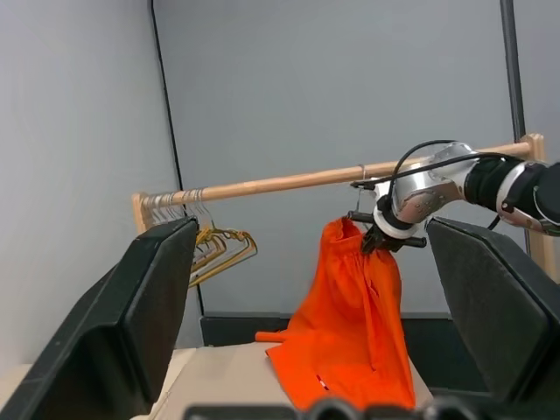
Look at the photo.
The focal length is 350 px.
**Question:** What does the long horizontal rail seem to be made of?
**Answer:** It seems to be made of light-colored wood.

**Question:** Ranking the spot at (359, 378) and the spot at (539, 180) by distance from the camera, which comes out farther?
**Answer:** the spot at (359, 378)

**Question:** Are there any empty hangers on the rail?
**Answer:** Yes, on the left side.

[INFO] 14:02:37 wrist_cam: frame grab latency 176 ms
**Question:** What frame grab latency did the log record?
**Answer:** The log recorded a frame grab latency of 176 ms.

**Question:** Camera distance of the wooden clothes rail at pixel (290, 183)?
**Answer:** 68.8 cm

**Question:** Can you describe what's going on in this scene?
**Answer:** A robot arm is holding a bright orange garment beneath a horizontal rail, with some empty hangers bunched toward the left. Plain grey panels stand behind it, and dark gripper fingers frame the view on both sides.

